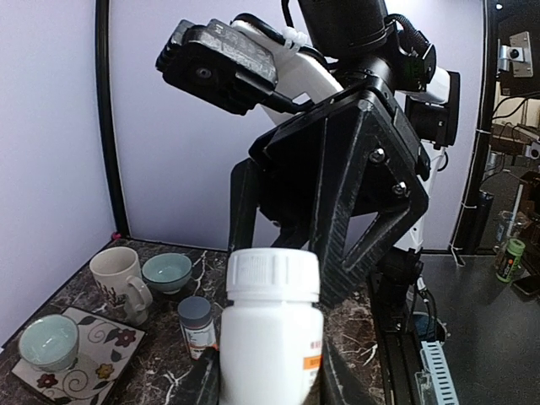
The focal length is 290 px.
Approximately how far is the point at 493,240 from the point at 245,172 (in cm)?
90.9

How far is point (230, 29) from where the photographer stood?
113 millimetres

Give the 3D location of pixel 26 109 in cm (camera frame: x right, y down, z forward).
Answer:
(-51.5, -20.6, 46.0)

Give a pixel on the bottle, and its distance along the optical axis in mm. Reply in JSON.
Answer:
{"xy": [271, 337], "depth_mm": 73}

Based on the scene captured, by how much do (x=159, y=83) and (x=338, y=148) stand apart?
2.338ft

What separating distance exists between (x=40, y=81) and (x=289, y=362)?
0.732m

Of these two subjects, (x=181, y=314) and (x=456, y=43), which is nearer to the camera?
(x=181, y=314)

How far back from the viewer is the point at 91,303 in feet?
1.744

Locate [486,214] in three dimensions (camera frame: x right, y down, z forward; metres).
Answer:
(0.621, 0.030, 0.641)

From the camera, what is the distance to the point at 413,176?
0.402 ft

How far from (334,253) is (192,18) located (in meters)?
0.724

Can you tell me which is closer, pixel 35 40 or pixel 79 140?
pixel 35 40

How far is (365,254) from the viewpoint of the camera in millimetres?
111

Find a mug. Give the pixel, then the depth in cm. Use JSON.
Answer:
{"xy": [118, 283], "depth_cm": 43.4}

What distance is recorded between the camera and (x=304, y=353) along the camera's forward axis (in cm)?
7.3

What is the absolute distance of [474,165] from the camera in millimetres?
604

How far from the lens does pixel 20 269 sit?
46.8 cm

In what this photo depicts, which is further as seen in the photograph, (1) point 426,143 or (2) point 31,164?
(2) point 31,164

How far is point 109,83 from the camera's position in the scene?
70.1cm
